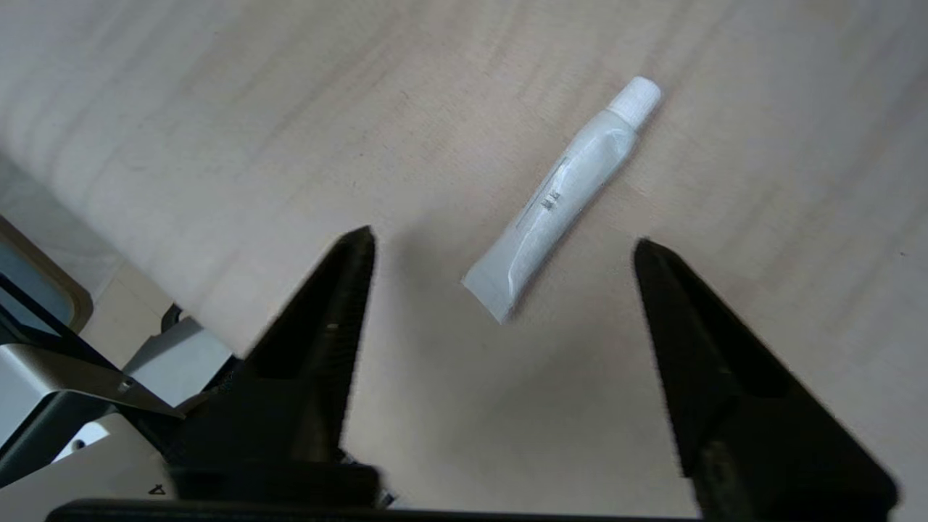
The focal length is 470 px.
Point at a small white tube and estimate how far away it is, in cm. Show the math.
Position in the image: (588, 164)
Endpoints: (481, 302), (648, 79)
Size in pixels = √((648 - 481)² + (302 - 79)²) = 279 px
Actual size ≈ 7.3 cm
Depth = focal length · actual size / size in pixels = 470 · 7.3 / 279 = 12.3 cm
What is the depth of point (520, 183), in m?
0.129
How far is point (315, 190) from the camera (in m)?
0.139
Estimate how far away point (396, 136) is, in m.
0.135
